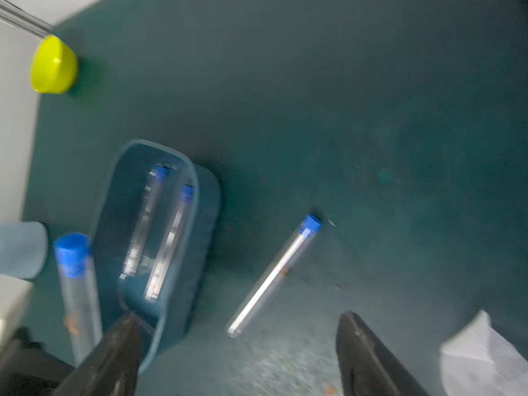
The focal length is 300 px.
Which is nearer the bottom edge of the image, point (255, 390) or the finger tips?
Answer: Point (255, 390).
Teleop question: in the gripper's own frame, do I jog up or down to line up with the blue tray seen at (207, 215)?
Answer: Down.
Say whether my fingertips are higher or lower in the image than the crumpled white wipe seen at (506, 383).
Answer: Higher.
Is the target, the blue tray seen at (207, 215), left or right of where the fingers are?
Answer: Left.
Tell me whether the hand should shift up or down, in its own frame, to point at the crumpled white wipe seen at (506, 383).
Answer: Down.
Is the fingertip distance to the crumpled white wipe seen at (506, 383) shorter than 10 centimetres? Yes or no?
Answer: No.
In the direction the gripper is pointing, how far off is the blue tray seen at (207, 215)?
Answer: Approx. 23.3 centimetres.
